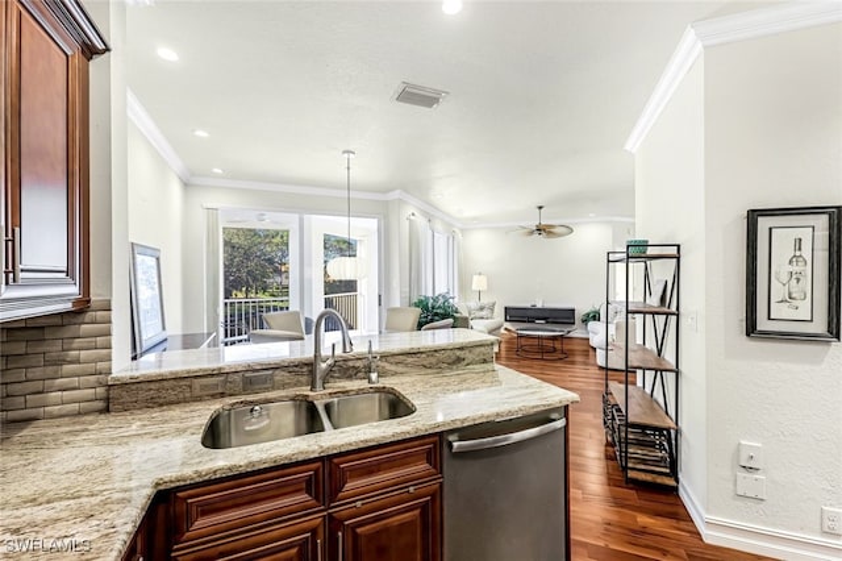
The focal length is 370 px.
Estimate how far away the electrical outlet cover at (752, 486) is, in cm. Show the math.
Edges: (735, 486), (765, 486)
Actual size ≈ 16.0 cm
Size in the image = 765 - 735 = 30 px
Distance = focal length × actual size / size in the image = 370 × 16.0 / 30 = 197.3 cm
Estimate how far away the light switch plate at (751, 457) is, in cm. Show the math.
Edges: (749, 441), (749, 469)
Actual size ≈ 14.2 cm
Size in the image = 469 - 441 = 28 px
Distance = focal length × actual size / size in the image = 370 × 14.2 / 28 = 187.6 cm
